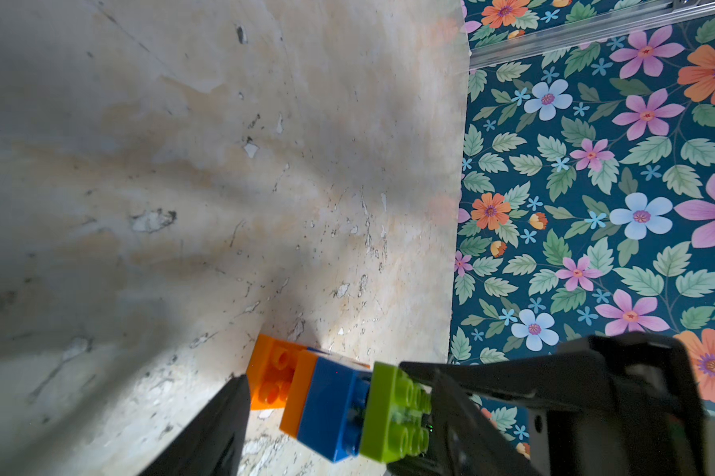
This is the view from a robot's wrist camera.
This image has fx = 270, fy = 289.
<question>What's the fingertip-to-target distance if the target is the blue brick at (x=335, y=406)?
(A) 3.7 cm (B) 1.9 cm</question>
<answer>(B) 1.9 cm</answer>
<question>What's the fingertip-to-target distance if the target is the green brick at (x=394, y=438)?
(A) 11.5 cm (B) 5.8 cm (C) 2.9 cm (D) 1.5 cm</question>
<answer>(C) 2.9 cm</answer>
